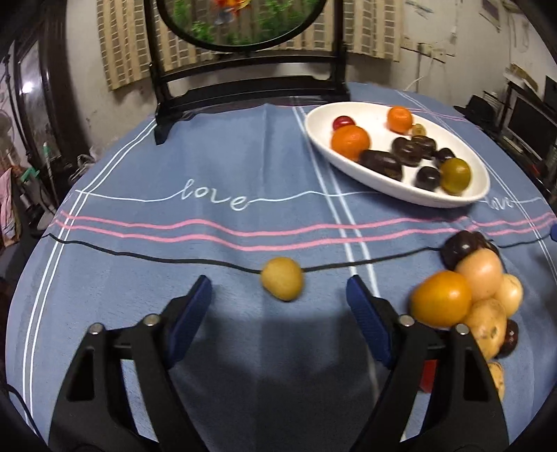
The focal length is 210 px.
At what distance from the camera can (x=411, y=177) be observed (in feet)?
0.661

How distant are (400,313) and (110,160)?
41.1cm

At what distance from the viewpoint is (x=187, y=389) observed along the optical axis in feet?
0.279

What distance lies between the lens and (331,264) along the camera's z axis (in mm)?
144

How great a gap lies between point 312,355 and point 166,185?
212 mm

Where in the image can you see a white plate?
[320,135]

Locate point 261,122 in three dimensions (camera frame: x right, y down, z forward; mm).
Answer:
(-25, -153, 307)

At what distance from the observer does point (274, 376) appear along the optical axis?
0.310 ft

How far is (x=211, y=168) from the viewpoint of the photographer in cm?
22.7

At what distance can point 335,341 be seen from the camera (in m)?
0.108

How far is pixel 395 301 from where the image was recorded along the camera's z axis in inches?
4.77

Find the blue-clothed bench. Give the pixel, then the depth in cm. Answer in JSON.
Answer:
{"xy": [139, 243], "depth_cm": 15.5}

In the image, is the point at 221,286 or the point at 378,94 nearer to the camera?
the point at 221,286

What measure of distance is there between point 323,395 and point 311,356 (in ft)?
0.083

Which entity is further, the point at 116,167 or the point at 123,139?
the point at 123,139

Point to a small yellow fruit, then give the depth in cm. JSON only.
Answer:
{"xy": [282, 278], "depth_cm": 12.1}

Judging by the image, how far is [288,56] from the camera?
300 millimetres

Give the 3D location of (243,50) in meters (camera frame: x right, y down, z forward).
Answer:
(-0.061, -0.298, 0.285)

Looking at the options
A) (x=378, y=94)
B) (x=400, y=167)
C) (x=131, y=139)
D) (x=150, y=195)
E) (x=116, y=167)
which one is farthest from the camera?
(x=378, y=94)

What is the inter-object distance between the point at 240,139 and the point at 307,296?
0.731ft
